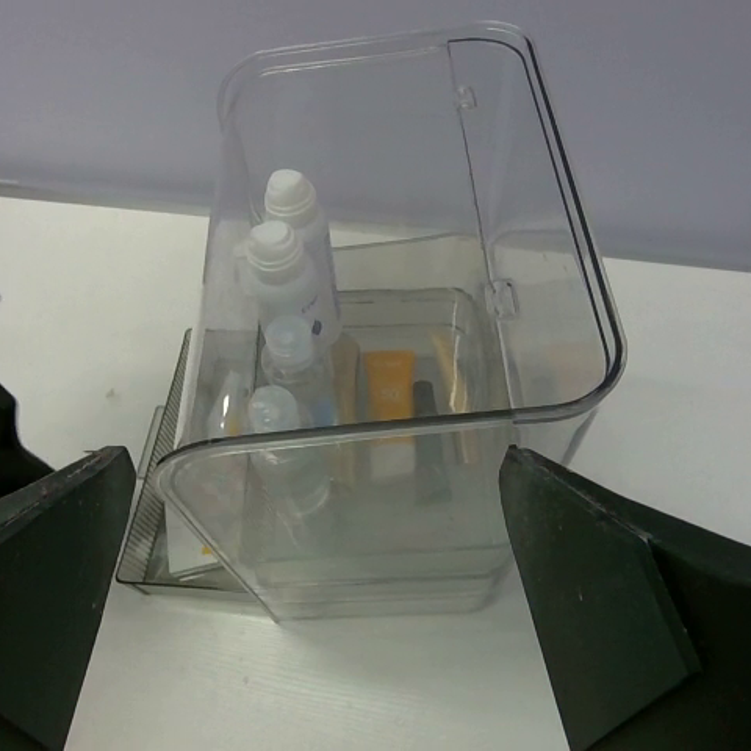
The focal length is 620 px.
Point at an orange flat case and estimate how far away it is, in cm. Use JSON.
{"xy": [388, 391], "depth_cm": 50.3}
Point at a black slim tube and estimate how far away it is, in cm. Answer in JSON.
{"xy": [431, 454], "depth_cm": 23.0}
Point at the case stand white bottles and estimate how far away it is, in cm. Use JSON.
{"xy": [280, 266], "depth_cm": 35.5}
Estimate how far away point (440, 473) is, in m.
0.245
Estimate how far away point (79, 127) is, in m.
0.724
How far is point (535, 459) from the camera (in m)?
0.129
